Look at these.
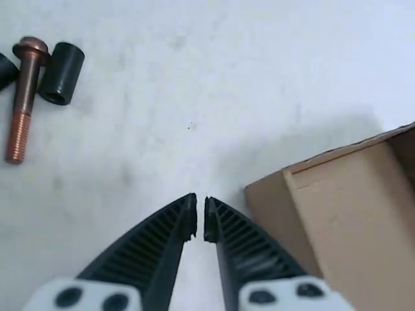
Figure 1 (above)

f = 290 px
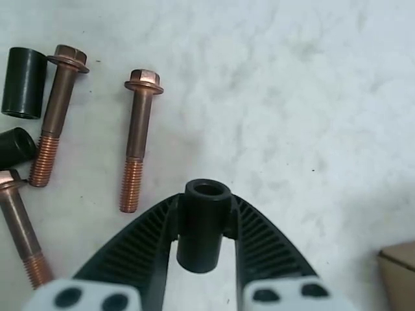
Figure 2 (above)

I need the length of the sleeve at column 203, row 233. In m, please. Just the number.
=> 0.040
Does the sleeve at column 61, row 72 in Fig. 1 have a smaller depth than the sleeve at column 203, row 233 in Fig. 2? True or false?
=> False
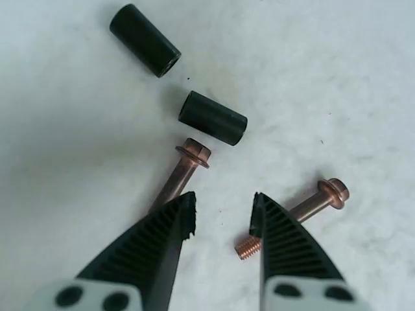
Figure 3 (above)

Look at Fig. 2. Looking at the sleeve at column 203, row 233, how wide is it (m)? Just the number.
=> 0.020
